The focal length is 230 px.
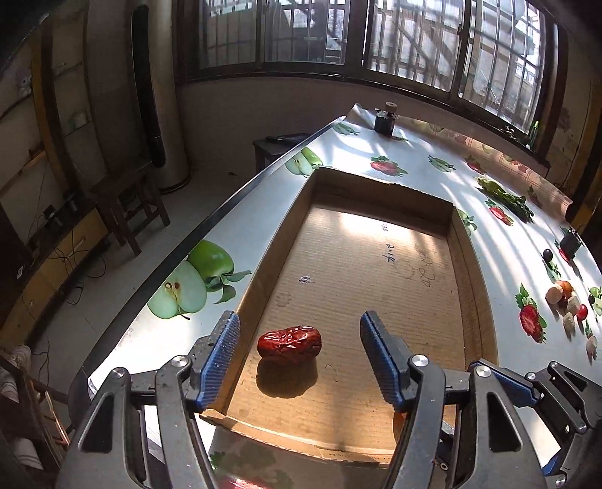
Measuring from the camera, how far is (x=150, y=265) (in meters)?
1.106

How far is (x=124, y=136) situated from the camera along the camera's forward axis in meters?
1.118

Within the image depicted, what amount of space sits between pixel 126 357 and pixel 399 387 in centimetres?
18.4

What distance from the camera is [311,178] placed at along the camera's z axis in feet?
0.904

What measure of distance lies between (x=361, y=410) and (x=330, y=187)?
260 millimetres

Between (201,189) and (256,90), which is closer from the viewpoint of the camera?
(256,90)

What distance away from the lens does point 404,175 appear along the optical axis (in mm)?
380

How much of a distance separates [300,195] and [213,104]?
5.219 ft

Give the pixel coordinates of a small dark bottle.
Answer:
(385, 120)

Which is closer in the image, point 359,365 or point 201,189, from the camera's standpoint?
point 359,365

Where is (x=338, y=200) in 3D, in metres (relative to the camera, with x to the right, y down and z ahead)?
(0.050, -0.070, 0.297)

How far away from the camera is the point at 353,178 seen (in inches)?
11.21

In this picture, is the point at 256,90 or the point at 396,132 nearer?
the point at 396,132

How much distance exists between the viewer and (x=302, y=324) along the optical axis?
18.0 centimetres

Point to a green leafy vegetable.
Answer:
(506, 196)

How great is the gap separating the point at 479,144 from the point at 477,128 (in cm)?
63.8

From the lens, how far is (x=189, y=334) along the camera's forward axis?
0.534 feet

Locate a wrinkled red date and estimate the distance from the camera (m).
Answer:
[290, 343], 0.144 m

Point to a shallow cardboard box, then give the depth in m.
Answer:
(467, 241), 0.218 m

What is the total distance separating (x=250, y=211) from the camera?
249 mm

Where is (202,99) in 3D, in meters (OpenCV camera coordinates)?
(-0.710, -1.128, 1.304)
